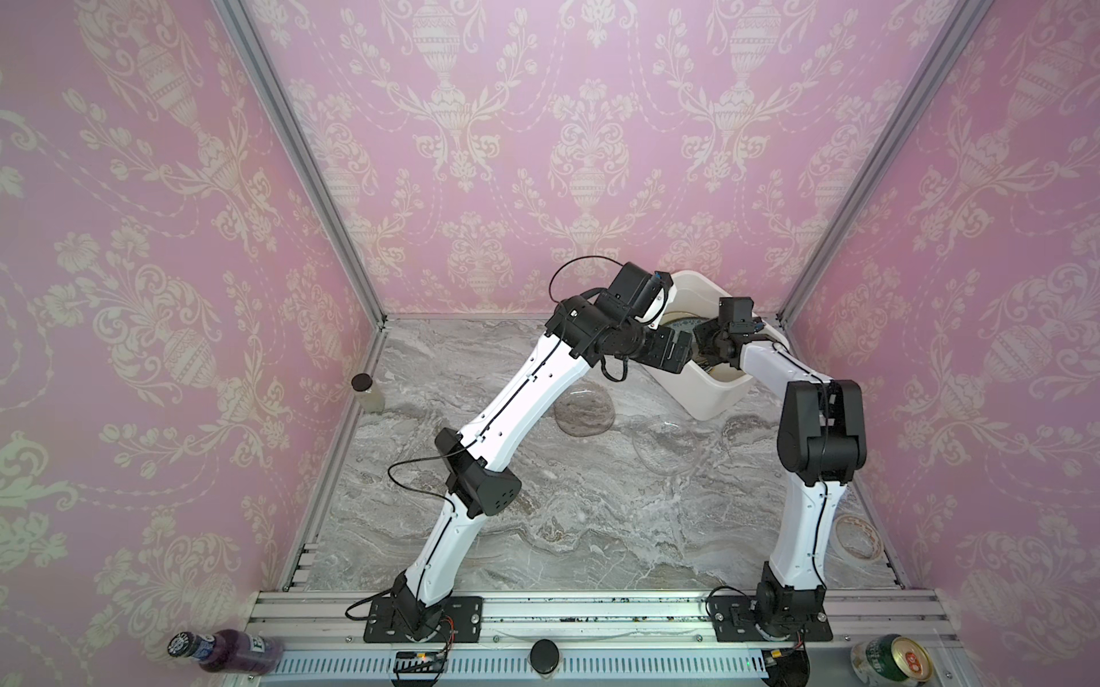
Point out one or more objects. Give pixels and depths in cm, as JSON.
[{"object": "glass jar with black lid", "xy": [372, 399], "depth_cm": 98.0}]
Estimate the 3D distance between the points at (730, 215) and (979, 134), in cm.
43.0
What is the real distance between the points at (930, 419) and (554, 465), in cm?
73.4
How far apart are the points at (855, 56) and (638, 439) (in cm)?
84.1
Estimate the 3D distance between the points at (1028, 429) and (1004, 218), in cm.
32.5
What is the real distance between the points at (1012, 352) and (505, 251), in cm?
98.9
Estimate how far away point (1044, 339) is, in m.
0.612
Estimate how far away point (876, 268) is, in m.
0.935
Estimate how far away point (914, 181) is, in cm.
81.9
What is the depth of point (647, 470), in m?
0.927
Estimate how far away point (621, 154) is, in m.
0.912
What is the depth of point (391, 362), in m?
1.136
